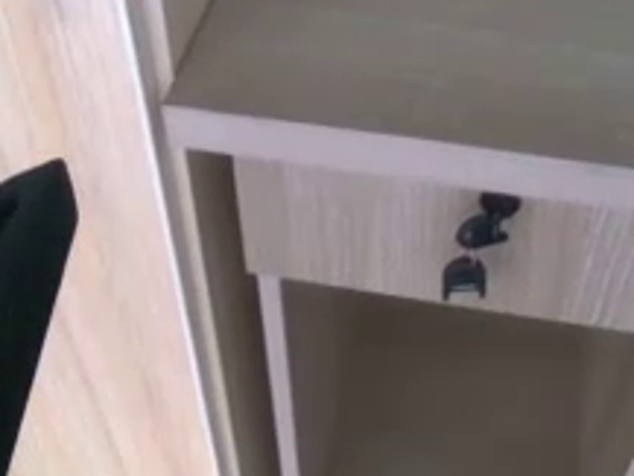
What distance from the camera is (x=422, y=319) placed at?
1.08m

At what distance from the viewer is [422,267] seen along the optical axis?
556 millimetres

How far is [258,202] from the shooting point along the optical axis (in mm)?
549

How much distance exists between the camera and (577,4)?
543mm

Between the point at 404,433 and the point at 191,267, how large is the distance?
0.47 meters

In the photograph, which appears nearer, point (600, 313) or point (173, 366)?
point (600, 313)

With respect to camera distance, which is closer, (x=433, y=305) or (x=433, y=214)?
(x=433, y=214)

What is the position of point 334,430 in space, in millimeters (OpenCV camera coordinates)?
(19, 201, 996)

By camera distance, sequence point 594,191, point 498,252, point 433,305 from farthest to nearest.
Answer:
point 433,305 > point 498,252 > point 594,191

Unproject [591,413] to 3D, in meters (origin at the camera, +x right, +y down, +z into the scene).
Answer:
(0.271, 0.174, 0.938)

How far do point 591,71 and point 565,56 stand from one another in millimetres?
17

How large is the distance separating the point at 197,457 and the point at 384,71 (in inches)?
15.43

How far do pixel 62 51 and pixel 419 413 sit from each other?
64.5 cm

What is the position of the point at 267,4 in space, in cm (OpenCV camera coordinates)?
(-2.8, -13.1, 54.5)

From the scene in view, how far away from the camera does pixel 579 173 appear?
467 mm

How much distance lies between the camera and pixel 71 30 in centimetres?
46.7

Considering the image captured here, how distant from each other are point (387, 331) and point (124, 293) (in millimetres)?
496

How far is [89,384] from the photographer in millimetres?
714

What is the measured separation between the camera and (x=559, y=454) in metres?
0.98

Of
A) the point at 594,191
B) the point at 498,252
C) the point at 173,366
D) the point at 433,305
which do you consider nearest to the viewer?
the point at 594,191

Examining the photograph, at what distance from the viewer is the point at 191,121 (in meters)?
0.49

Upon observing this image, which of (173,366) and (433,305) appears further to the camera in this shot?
(433,305)
